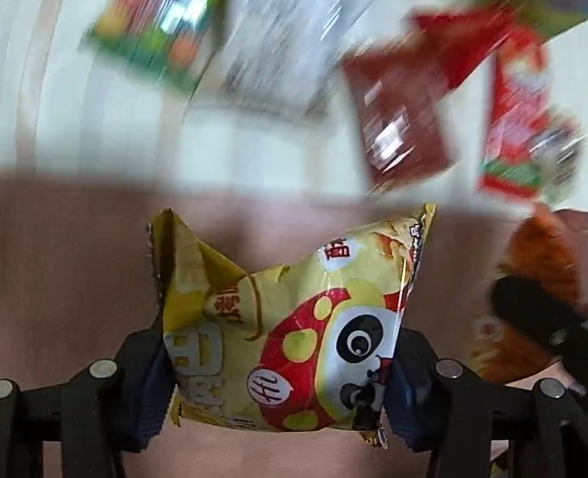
From where the picture was taken, point x=300, y=11 is about 6.9 inches away.
The range from the camera to point x=236, y=125 is 7.4 inches.
distance from point x=265, y=226 to point x=225, y=193 is roughly 1.1 inches
In the comparison between point x=265, y=226 and point x=101, y=93, the closer to the camera is point x=101, y=93.
distance from point x=132, y=24 to point x=300, y=11 is roughly 3.6 inches
From where the picture was taken, point x=280, y=385 is about 3.5 inches away.
The segment joining point x=236, y=125 and point x=101, y=93 has a length of 3.0 inches.
The distance from the camera to point x=225, y=193 is 7.6 inches.
